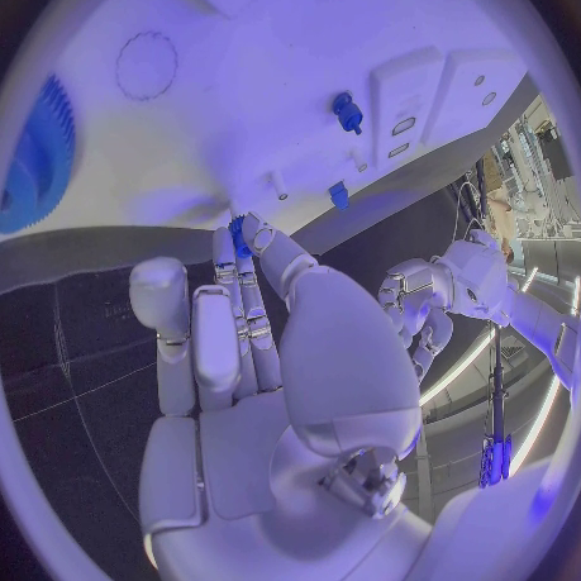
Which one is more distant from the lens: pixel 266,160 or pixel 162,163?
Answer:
pixel 266,160
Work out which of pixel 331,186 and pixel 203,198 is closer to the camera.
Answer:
pixel 203,198
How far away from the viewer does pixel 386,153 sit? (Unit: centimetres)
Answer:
13.9 cm
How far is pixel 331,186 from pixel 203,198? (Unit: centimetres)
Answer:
14.6 cm
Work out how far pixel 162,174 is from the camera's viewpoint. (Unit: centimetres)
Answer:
7.4 cm
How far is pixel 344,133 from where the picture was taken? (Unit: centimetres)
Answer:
11.0 cm
